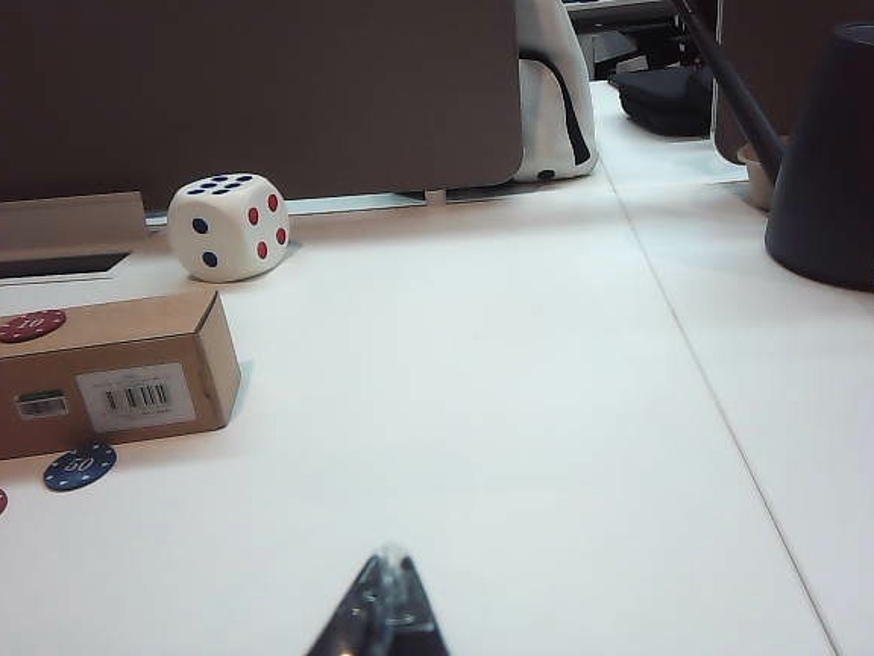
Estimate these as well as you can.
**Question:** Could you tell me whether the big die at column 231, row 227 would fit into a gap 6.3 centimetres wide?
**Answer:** No

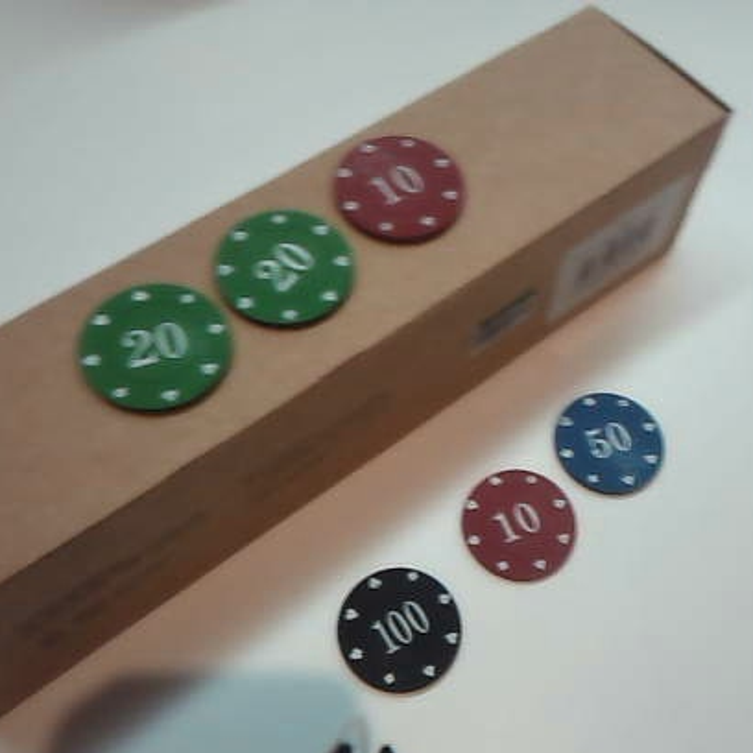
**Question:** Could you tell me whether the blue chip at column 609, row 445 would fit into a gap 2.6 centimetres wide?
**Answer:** No

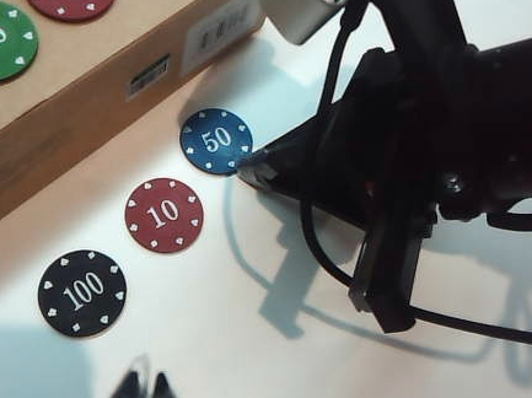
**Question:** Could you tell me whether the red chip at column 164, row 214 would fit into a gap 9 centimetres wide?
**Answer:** Yes

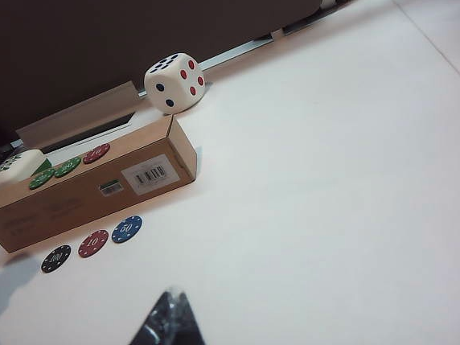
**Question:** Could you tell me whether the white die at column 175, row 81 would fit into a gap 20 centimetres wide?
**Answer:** Yes

